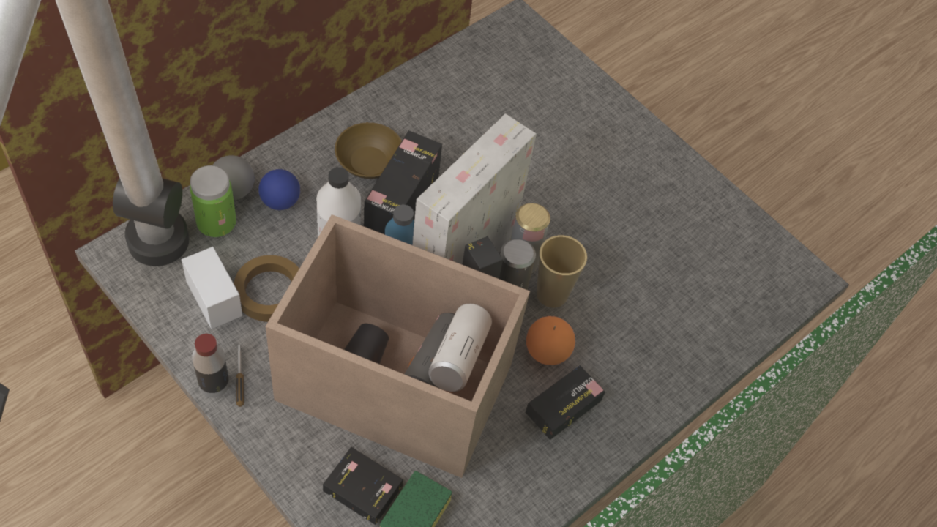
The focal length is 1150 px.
> The bottle at pixel (210, 366) closer than 3 ft to the lens? Reply YES or NO.
NO.
> Is it more than 2 ft from the camera to the can at pixel (460, 348)? Reply YES or NO.
YES.
> Give an estimate of the distance between the can at pixel (460, 348) and the bottle at pixel (210, 366). Measure in feet. Reply in plain English.
Straight line: 1.2 ft.
> Camera distance of the box at pixel (212, 288)? Measure in feet. Reply in plain English.
I'd say 5.6 ft.
> Kindly provide the distance between the spot at pixel (319, 321) and the spot at pixel (297, 337). Measure in feet. Reply in plain English.
Looks like 0.7 ft.
> Tell me the distance from the camera to the spot at pixel (280, 520). Measure in feet. Reply in plain English.
Depth: 7.7 ft.
> Is the spot at pixel (297, 337) nearer than 7 ft to the camera or not? Reply YES or NO.
YES.
> Give the depth of the spot at pixel (422, 239) relative to the camera. Measure in feet. Reply in plain English.
Somewhere near 5.4 ft.
